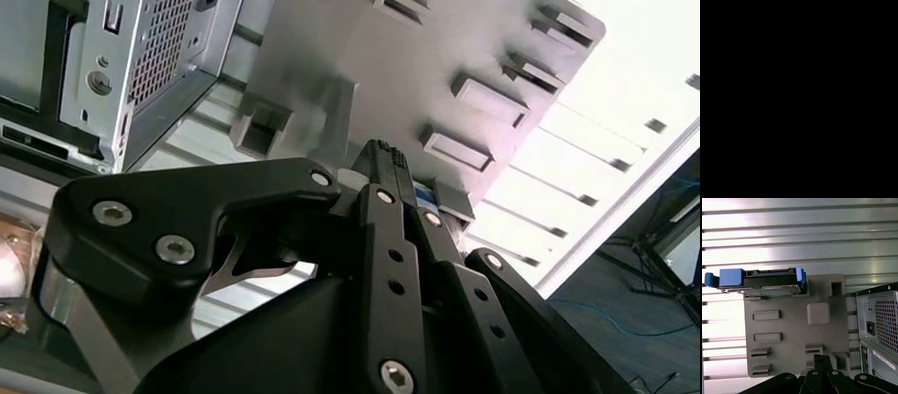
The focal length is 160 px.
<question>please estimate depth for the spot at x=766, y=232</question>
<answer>approximately 36.0 centimetres</answer>
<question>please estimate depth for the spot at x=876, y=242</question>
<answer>approximately 34.7 centimetres</answer>
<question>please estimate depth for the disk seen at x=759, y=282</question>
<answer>approximately 20.2 centimetres</answer>
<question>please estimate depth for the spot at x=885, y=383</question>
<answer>approximately 9.4 centimetres</answer>
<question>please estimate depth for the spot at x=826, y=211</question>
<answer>approximately 35.5 centimetres</answer>
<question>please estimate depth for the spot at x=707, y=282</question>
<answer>approximately 19.5 centimetres</answer>
